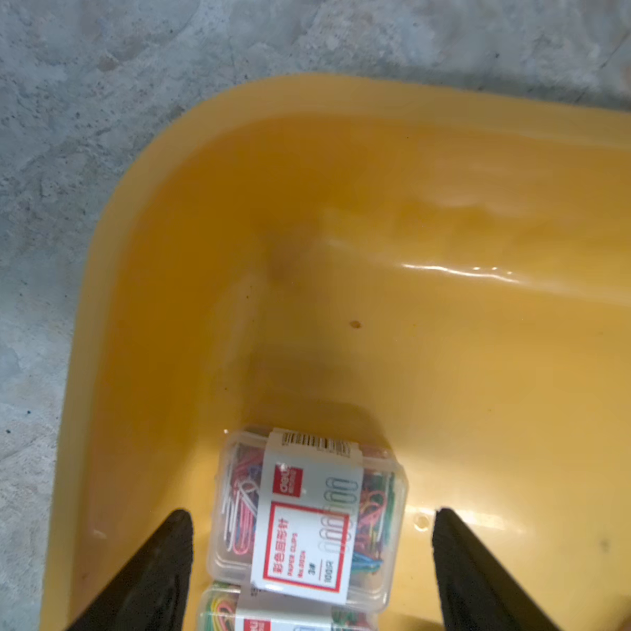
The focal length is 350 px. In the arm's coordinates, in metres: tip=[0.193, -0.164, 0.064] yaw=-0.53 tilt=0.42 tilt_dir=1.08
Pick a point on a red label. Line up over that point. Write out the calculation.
Red label: pixel (287, 485)
Spot straight below the gripper: (312, 472)
Offset right in the picture ~ -0.008 m
Offset up in the picture ~ -0.004 m
Picture right, in the arm's axes = (cos(yaw), sin(yaw)) = (cos(-0.53), sin(-0.53)) = (0.863, -0.506)
Picture up, in the arm's axes = (-sin(yaw), cos(yaw)) = (0.506, 0.863)
Move = offset right * picture right + offset up * picture up = -0.008 * (0.863, -0.506) + (-0.004) * (0.506, 0.863) = (-0.009, 0.001) m
Goal = tip + move = (0.193, -0.164) + (-0.009, 0.001) = (0.184, -0.163) m
Distance to move = sqrt((-0.009)**2 + 0.001**2) = 0.009 m
Lined up before moving (within 0.02 m)? 0.009 < 0.02, so yes
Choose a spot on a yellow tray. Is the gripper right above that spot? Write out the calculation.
Yellow tray: pixel (511, 287)
Spot straight below the gripper: (312, 472)
Offset right in the picture ~ 0.079 m
Offset up in the picture ~ 0.061 m
Picture right, in the arm's axes = (cos(yaw), sin(yaw)) = (cos(-0.53), sin(-0.53)) = (0.863, -0.506)
Picture up, in the arm's axes = (-sin(yaw), cos(yaw)) = (0.506, 0.863)
Move = offset right * picture right + offset up * picture up = 0.079 * (0.863, -0.506) + 0.061 * (0.506, 0.863) = (0.099, 0.013) m
Goal = tip + move = (0.193, -0.164) + (0.099, 0.013) = (0.292, -0.151) m
Distance to move = sqrt(0.099**2 + 0.013**2) = 0.100 m
Lined up (within 0.02 m)? 0.100 >= 0.02, so no
